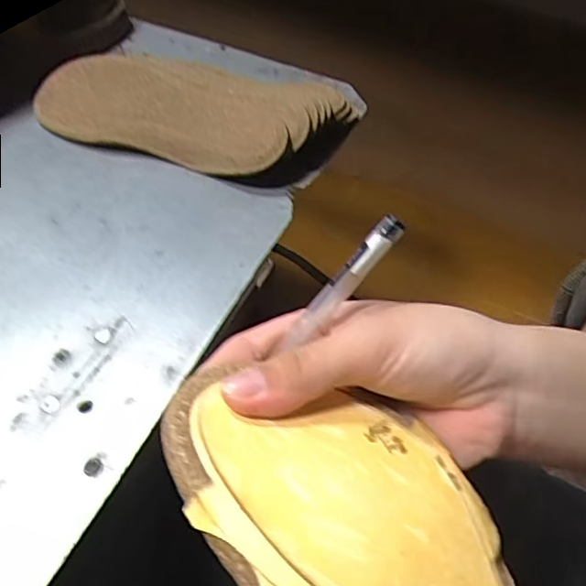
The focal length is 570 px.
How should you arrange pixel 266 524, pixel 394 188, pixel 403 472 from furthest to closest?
pixel 394 188 > pixel 403 472 > pixel 266 524

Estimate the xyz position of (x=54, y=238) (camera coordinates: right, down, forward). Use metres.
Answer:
(-0.186, -0.042, 0.444)

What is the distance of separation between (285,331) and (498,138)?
1.11 meters

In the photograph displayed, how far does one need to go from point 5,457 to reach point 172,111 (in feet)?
1.01

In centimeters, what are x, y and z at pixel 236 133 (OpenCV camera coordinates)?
(-4.8, -13.5, 48.2)

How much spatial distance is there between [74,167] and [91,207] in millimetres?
55

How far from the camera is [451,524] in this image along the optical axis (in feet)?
0.65

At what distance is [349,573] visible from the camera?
173mm

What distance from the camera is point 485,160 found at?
1231mm

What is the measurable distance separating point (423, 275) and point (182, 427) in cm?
92.7

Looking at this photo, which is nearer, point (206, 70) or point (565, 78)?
point (206, 70)

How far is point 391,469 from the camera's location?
0.20 metres

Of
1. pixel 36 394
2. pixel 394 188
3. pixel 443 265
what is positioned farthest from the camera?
pixel 394 188

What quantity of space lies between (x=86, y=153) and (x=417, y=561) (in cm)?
44.2

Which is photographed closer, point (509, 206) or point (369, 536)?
point (369, 536)

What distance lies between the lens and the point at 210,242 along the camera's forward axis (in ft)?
1.49

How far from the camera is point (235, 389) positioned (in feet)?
0.65

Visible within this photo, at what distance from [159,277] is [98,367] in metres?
0.08

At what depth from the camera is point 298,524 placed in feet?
0.58

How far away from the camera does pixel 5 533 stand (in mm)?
308

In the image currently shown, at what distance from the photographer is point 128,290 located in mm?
417

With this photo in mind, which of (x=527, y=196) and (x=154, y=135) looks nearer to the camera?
(x=154, y=135)

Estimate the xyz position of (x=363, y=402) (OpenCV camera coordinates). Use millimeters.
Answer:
(27, 42, 220)
